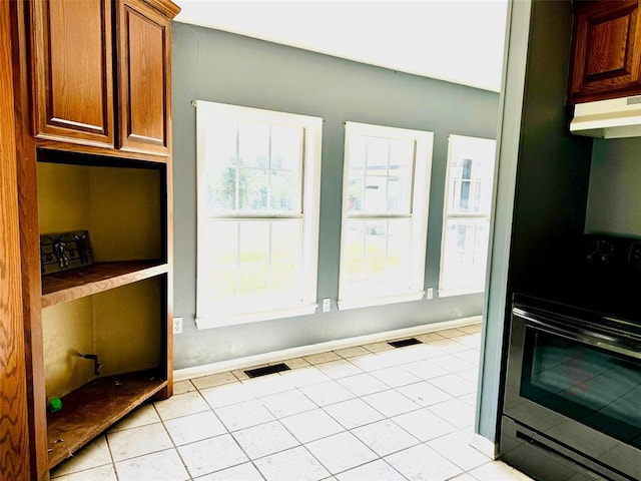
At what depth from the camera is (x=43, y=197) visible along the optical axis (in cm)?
228

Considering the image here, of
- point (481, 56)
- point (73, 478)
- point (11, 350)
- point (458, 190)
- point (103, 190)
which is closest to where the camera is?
point (11, 350)

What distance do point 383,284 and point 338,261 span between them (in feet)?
2.11

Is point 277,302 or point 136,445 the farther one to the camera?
point 277,302

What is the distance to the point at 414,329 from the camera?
4.18m

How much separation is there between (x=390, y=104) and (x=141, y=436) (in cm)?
312

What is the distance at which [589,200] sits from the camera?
2.38 m

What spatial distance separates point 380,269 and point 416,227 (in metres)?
0.55

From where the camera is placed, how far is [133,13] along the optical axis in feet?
7.06

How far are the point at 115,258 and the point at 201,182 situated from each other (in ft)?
2.47

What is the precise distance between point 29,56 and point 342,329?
2.92 meters

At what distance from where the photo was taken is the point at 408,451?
2.27 meters

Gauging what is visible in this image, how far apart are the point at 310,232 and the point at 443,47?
173cm

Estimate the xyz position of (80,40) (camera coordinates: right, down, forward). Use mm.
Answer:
(-1060, -883, 1854)

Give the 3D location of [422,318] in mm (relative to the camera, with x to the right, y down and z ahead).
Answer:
(1028, 785, 4242)

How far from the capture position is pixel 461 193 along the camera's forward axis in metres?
4.39

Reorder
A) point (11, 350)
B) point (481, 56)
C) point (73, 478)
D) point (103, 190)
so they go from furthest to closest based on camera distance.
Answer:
point (481, 56)
point (103, 190)
point (73, 478)
point (11, 350)

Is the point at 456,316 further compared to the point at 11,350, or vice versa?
the point at 456,316

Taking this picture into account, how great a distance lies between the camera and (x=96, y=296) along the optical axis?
2697mm

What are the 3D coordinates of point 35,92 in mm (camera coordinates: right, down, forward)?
(-1117, -579, 1646)

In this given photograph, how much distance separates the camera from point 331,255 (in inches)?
141

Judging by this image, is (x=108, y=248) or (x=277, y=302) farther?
(x=277, y=302)

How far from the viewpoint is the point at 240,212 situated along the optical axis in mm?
3186
